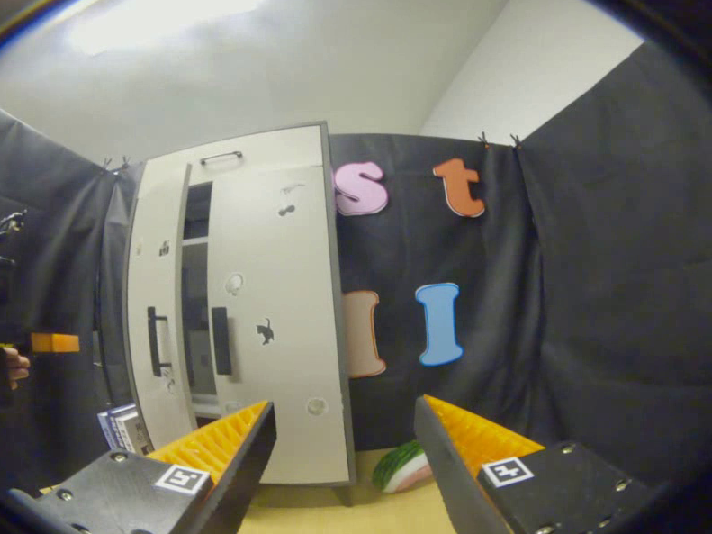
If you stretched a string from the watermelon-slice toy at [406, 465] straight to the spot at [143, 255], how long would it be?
Roughly 89.9 centimeters
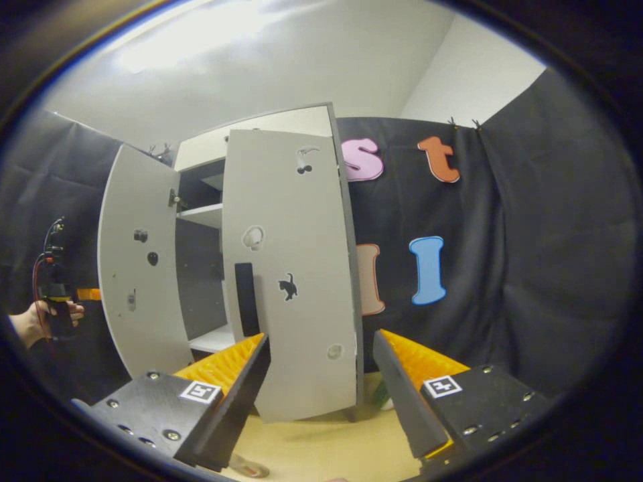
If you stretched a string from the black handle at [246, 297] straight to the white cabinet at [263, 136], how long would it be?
Roughly 39.5 centimeters
